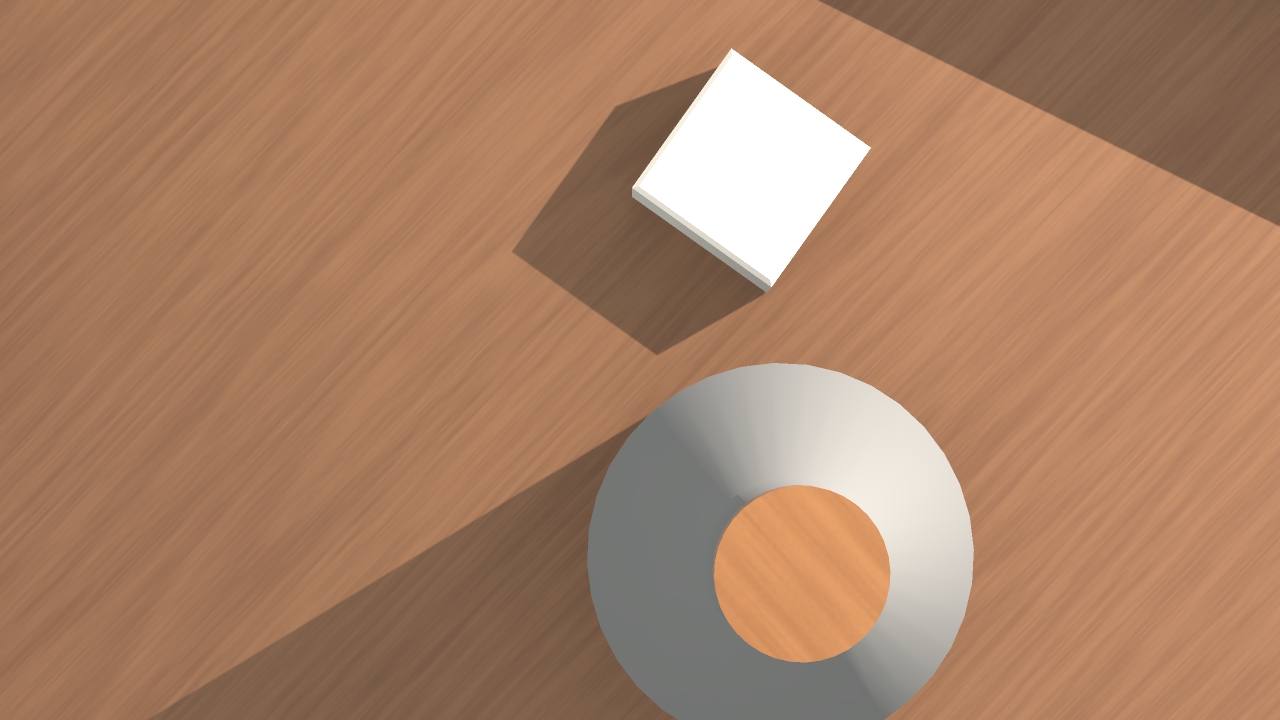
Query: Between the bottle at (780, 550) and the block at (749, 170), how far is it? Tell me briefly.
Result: Around 27.4cm.
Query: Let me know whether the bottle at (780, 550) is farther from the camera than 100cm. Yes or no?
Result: no
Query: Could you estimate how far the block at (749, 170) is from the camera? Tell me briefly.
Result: Maybe 100.1cm.
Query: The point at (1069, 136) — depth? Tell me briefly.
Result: Somewhere near 104.1cm.
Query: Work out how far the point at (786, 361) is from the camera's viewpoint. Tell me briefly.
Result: 104.0cm, roughly.
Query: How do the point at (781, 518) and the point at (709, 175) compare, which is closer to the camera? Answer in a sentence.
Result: It's the point at (781, 518).
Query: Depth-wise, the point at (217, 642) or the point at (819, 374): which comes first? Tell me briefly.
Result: Looks like the point at (819, 374).
